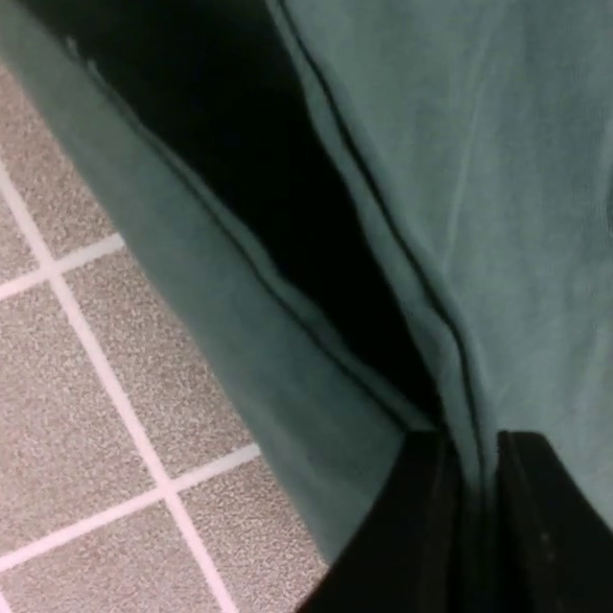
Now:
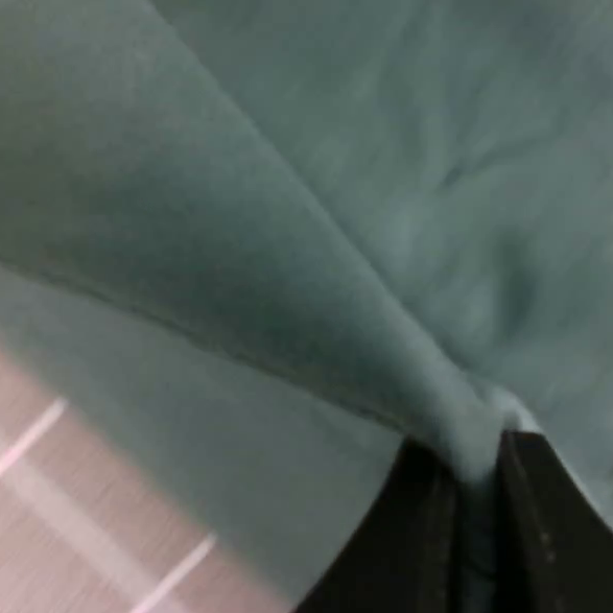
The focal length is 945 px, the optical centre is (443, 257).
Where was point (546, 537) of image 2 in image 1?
on the gripper
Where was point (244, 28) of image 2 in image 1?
out of view
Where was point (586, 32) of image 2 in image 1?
out of view
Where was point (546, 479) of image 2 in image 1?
on the gripper
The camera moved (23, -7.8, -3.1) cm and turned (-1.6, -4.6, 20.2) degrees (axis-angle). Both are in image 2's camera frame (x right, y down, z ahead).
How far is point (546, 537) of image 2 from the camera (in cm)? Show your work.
Same point in image 1: it moves with the camera, so can't triangulate
Depth ≈ 8.8 cm
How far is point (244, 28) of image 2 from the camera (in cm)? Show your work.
Same point in image 1: out of view, so can't triangulate
Depth ≈ 17.9 cm
